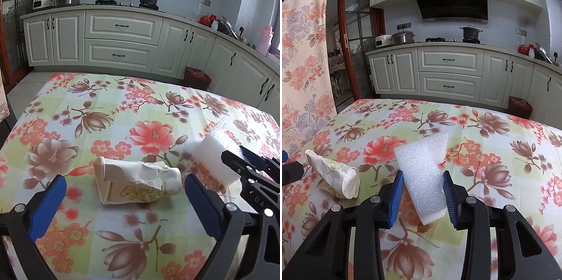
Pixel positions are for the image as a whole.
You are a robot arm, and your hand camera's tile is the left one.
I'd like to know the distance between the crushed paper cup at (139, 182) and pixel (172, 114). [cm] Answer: 18.9 cm
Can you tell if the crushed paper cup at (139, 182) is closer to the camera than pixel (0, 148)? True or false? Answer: true
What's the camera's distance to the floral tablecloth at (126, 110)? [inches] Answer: 11.1 in
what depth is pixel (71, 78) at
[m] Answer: 0.326 m
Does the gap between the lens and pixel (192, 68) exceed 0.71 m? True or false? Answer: true
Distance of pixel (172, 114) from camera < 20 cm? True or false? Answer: false
